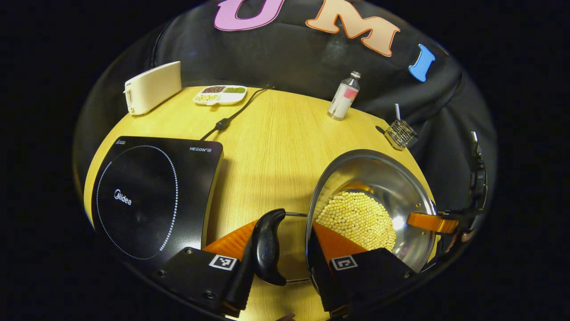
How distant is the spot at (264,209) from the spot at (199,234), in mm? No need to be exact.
99 millimetres
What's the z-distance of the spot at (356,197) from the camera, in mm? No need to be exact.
205 millimetres
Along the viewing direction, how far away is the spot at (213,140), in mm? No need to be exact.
250 millimetres
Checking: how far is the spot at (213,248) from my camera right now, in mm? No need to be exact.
79 millimetres
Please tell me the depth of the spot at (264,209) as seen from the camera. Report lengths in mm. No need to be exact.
187 millimetres
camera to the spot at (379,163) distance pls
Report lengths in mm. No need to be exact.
182 millimetres
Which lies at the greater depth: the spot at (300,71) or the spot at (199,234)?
the spot at (300,71)
